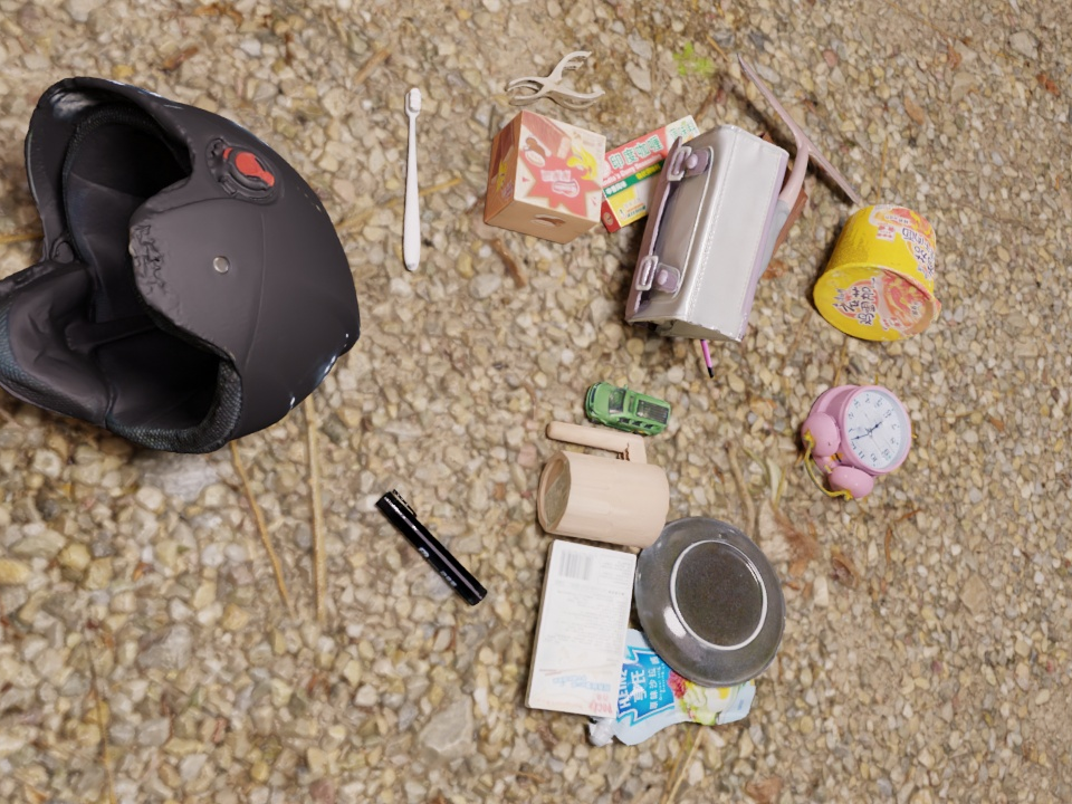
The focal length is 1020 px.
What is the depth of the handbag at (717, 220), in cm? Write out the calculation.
Edges: (737, 126), (682, 337)
True size ≈ 22.0 cm
Size in pixels = √((737 - 682)² + (337 - 126)²) = 218 px
Distance = focal length · true size / size in pixels = 1020 · 22.0 / 218 = 102.9 cm
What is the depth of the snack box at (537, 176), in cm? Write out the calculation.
Edges: (544, 116), (544, 239)
True size ≈ 12.2 cm
Size in pixels = 239 - 116 = 123 px
Distance = focal length · true size / size in pixels = 1020 · 12.2 / 123 = 101.2 cm
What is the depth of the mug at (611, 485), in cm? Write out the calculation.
Edges: (540, 476), (669, 496)
True size ≈ 12.8 cm
Size in pixels = √((669 - 540)² + (496 - 476)²) = 131 px
Distance = focal length · true size / size in pixels = 1020 · 12.8 / 131 = 99.7 cm
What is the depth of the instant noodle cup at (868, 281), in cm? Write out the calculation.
Edges: (875, 205), (875, 341)
True size ≈ 15.9 cm
Size in pixels = 341 - 205 = 136 px
Distance = focal length · true size / size in pixels = 1020 · 15.9 / 136 = 119.2 cm
